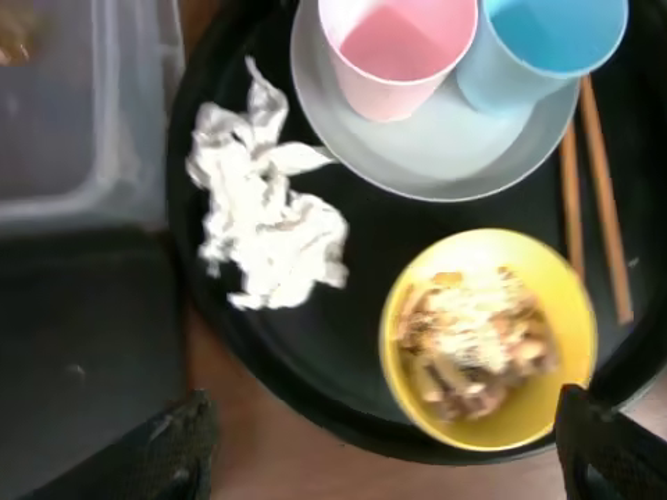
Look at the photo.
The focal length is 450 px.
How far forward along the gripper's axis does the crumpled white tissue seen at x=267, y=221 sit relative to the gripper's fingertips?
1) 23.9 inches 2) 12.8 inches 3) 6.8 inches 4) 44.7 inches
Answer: 3) 6.8 inches
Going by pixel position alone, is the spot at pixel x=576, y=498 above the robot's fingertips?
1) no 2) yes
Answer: 1) no
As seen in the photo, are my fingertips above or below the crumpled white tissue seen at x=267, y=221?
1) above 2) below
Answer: 2) below
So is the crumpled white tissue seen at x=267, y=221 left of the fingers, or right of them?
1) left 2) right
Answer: 1) left
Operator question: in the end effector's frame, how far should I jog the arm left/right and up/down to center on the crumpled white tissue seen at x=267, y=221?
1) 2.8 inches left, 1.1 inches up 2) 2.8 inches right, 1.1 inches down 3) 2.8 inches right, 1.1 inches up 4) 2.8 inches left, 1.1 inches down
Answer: 4) 2.8 inches left, 1.1 inches down
